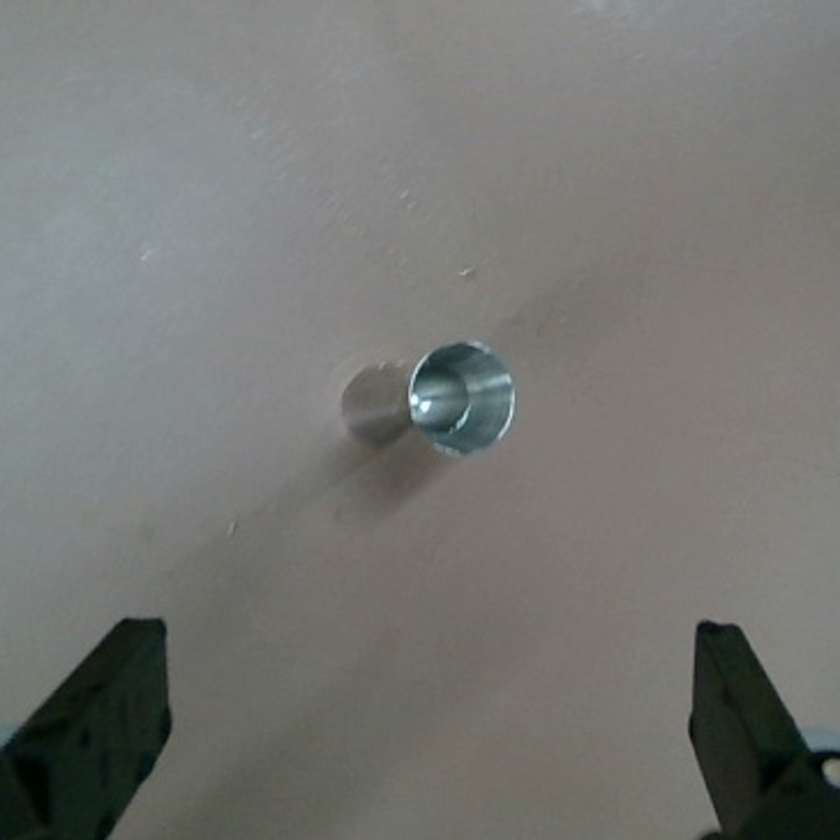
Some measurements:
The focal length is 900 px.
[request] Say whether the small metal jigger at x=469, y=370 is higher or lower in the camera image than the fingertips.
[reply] Higher.
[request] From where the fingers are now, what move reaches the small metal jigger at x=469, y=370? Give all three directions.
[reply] Right by 1 mm; up by 12 mm; forward by 226 mm.
